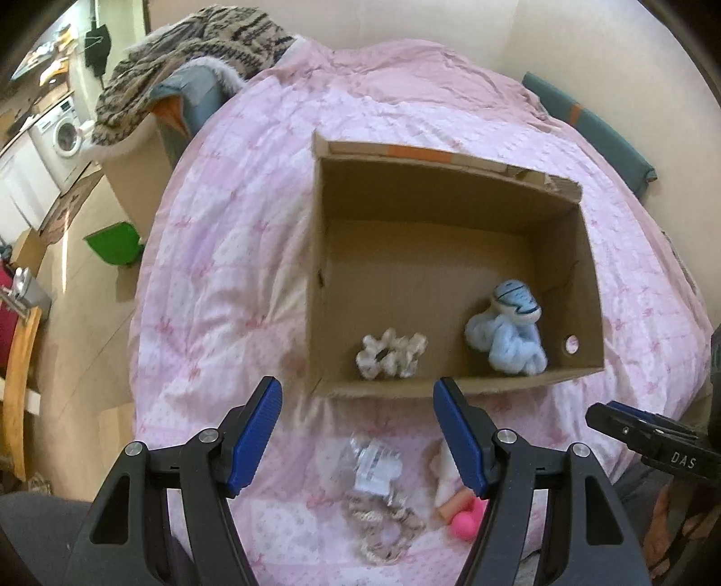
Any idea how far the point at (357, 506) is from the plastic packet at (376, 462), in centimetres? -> It's about 4.5 centimetres.
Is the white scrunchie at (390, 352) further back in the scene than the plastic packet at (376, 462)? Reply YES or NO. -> YES
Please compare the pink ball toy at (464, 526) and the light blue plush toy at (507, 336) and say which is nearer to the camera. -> Pretty sure it's the pink ball toy.
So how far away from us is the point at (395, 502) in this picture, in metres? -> I'd say 0.193 metres.
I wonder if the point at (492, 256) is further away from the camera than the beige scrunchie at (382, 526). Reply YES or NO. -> YES
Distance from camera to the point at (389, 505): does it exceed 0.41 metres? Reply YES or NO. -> NO
